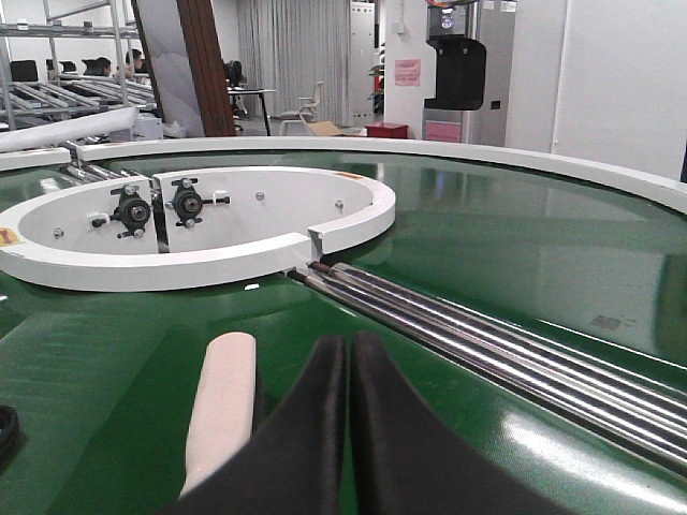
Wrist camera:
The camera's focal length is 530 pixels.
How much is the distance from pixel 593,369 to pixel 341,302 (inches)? 10.3
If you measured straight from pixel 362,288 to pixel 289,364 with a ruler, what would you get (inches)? 7.1
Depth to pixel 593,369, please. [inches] 18.3
